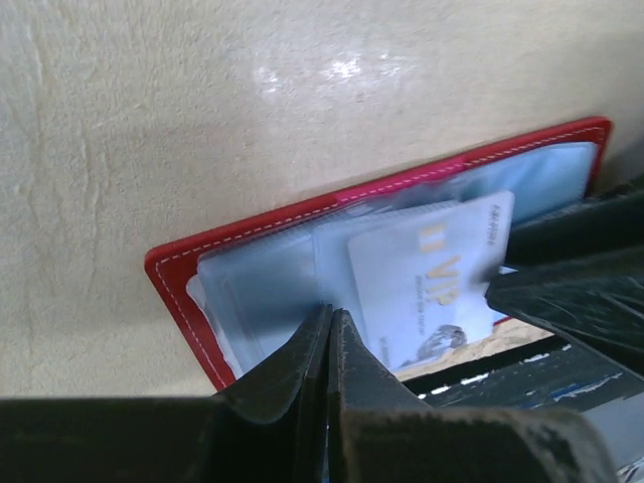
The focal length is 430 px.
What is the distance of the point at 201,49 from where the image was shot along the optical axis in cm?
9.7

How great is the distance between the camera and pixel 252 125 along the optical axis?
111 mm

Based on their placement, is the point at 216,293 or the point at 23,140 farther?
the point at 216,293

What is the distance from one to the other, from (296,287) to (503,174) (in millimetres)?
78

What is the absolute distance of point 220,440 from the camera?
0.116 ft

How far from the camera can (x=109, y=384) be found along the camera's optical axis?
153 millimetres

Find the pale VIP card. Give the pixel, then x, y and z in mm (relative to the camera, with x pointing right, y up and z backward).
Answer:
(430, 287), at (40, -17, -155)

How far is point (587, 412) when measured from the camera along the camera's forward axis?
1.140 ft

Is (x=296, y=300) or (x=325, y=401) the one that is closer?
(x=325, y=401)

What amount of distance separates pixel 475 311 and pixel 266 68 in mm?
124

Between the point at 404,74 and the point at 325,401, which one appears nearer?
the point at 325,401

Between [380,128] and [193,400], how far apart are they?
10.3cm

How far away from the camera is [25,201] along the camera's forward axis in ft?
0.346

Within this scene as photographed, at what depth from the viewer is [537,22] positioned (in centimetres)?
11.7

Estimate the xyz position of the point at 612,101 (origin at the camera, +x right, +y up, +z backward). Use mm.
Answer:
(102, 50, -144)

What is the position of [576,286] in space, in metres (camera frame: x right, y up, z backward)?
(0.081, -0.014, -0.131)

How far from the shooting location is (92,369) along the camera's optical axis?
0.479 feet

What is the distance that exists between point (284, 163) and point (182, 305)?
2.14 inches
